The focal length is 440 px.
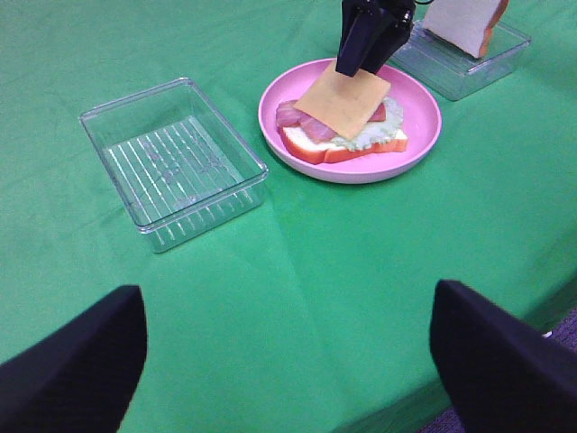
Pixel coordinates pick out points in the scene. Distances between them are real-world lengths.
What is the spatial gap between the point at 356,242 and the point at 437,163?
14.9 cm

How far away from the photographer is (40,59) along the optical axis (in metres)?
0.65

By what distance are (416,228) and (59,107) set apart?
0.46 m

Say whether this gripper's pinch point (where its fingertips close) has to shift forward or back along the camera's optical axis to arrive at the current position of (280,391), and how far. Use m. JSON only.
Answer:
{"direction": "forward", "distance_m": 0.224}

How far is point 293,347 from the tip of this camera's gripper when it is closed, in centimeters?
26.4

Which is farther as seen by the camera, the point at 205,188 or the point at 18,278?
the point at 205,188

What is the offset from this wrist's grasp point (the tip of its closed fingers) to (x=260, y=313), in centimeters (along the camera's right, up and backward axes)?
(-2.3, -7.0, -26.6)

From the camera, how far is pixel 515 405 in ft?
0.27

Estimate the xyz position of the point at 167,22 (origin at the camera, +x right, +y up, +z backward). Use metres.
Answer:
(-0.191, 0.279, -0.716)

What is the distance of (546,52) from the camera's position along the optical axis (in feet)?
2.14

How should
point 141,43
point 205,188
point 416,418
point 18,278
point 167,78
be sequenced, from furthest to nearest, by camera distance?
point 141,43 → point 167,78 → point 205,188 → point 18,278 → point 416,418

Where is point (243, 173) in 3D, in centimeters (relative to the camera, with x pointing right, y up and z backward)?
(-4.7, 2.5, -48.4)

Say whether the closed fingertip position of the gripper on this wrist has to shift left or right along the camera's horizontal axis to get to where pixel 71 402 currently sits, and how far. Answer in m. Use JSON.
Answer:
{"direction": "left", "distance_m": 0.039}

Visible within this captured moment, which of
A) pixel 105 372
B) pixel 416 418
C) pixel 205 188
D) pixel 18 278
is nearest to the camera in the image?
pixel 105 372

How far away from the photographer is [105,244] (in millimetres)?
434

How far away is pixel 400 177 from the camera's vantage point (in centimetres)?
49.3

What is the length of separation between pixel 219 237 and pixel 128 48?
15.07 inches

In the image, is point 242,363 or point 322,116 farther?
point 322,116

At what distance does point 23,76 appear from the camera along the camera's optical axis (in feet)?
2.03

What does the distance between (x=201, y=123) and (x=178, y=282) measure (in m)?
0.22

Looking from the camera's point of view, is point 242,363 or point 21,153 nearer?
point 242,363

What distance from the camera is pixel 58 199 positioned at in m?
0.47

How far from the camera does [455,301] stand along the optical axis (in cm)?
10.5

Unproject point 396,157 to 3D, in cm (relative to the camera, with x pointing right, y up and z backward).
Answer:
(12.4, 4.5, -50.3)

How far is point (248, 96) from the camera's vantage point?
58.9 centimetres

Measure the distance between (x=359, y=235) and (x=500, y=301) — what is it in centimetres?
13.6

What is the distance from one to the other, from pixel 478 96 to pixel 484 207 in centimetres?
19.3
